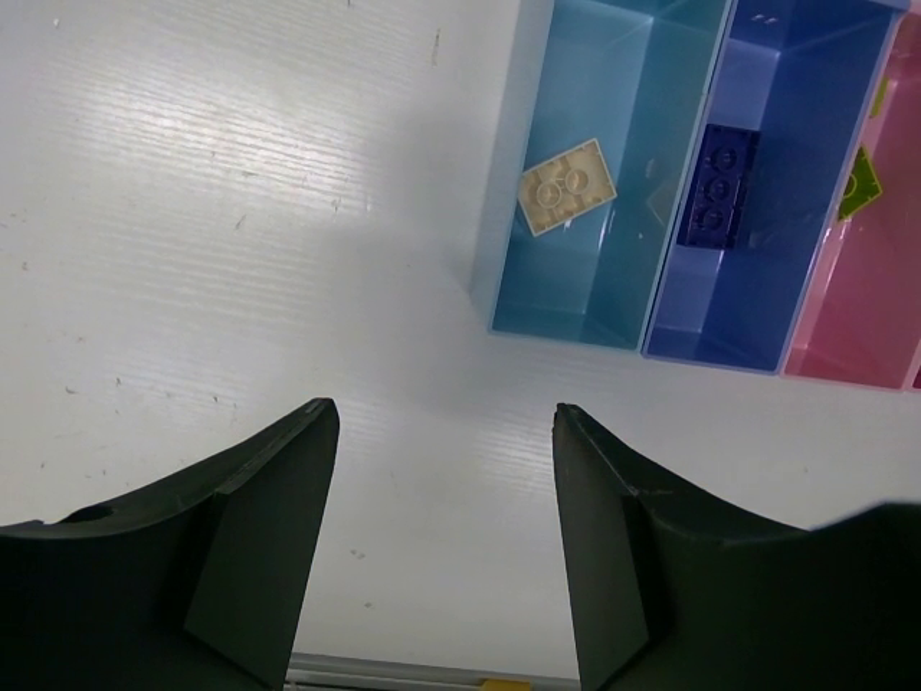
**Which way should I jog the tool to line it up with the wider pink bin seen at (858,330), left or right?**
right

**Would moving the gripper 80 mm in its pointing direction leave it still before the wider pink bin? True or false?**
true

